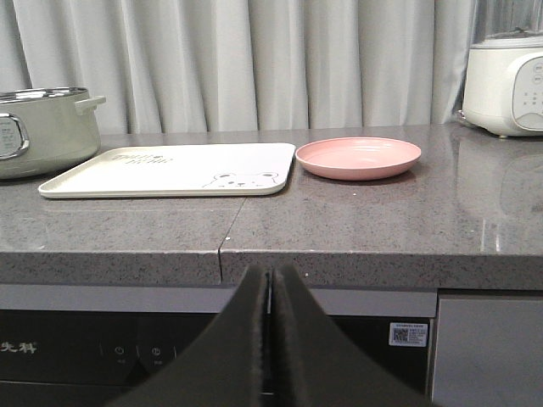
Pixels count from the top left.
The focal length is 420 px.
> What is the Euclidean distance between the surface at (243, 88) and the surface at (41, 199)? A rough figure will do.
approx 54 centimetres
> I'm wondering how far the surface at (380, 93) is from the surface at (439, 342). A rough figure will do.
Straight line: 68 centimetres.
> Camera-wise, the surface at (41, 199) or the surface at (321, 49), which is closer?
The surface at (41, 199) is nearer the lens.
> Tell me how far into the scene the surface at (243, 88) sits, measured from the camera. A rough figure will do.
Somewhere near 102 centimetres.
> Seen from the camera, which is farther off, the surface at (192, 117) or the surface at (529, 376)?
The surface at (192, 117) is deeper.
